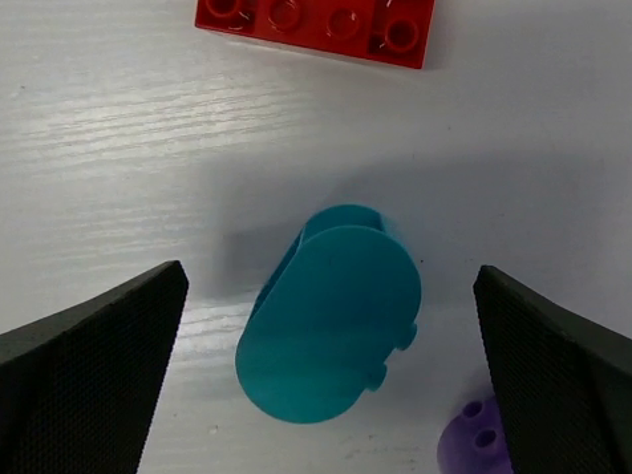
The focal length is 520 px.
Would you say the purple lego at (473, 456) is left or right of the gripper?

right

Could you estimate how far the teal rounded lego at (337, 307) is from the fingertips of the gripper in centimeters? Just the number.

1.2

